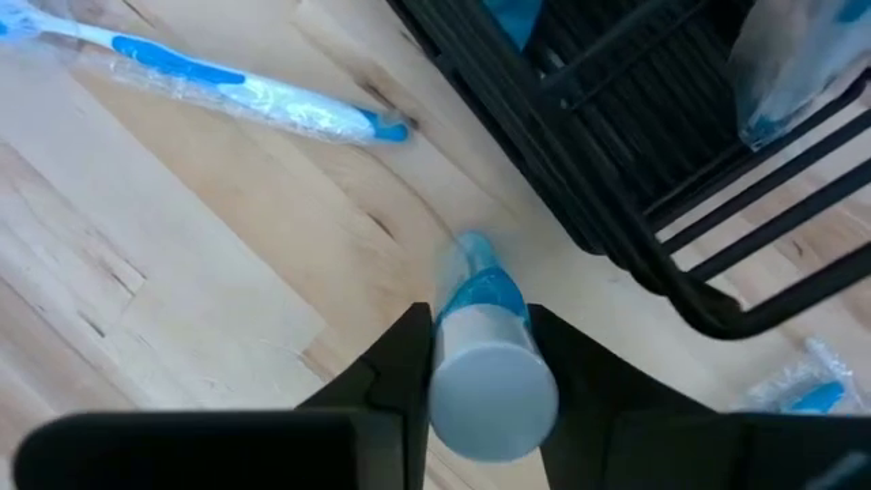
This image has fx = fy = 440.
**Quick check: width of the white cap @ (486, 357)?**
2.0 centimetres

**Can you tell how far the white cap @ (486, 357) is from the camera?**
7.0 centimetres

